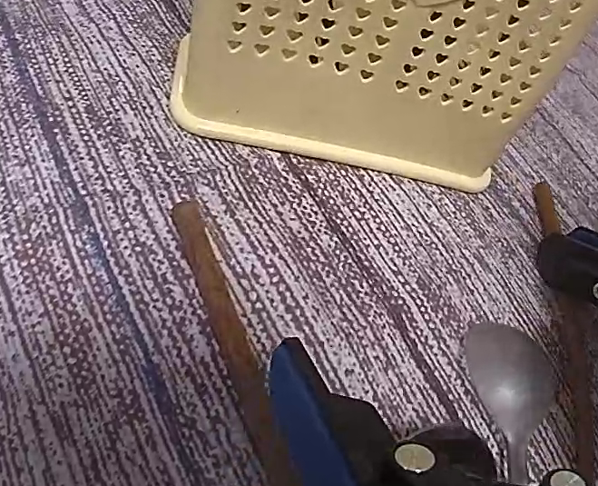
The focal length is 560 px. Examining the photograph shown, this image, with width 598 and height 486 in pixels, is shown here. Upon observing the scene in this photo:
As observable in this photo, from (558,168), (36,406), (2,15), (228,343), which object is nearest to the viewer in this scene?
(36,406)

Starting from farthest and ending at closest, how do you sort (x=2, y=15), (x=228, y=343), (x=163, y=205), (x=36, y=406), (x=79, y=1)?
(x=79, y=1) > (x=2, y=15) > (x=163, y=205) > (x=228, y=343) > (x=36, y=406)

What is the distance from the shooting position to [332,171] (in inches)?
7.79

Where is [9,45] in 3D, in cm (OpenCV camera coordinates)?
(-11.0, -7.8, 18.6)

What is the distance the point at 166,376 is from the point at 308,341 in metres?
0.041

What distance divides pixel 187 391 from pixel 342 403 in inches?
2.15

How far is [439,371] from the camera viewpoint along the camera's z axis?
164mm

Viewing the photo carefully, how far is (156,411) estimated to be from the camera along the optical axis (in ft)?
0.425

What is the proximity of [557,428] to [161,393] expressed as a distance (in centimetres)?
12.9

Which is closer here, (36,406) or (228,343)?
(36,406)

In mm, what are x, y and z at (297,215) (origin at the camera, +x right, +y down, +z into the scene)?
(-1, -9, 180)

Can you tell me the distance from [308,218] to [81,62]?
0.105 m

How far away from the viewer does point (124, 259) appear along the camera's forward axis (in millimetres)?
151

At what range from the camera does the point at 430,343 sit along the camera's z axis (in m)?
0.168

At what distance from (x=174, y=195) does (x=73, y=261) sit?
0.040m

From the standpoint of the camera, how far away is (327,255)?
0.573 feet

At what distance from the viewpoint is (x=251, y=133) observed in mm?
190

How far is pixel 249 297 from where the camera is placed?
0.515ft

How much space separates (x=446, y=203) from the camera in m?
0.208

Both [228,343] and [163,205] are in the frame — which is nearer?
[228,343]

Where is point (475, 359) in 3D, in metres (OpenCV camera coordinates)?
(0.058, 0.036, 0.169)

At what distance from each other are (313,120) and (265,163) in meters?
0.022

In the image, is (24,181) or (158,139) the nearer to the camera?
(24,181)
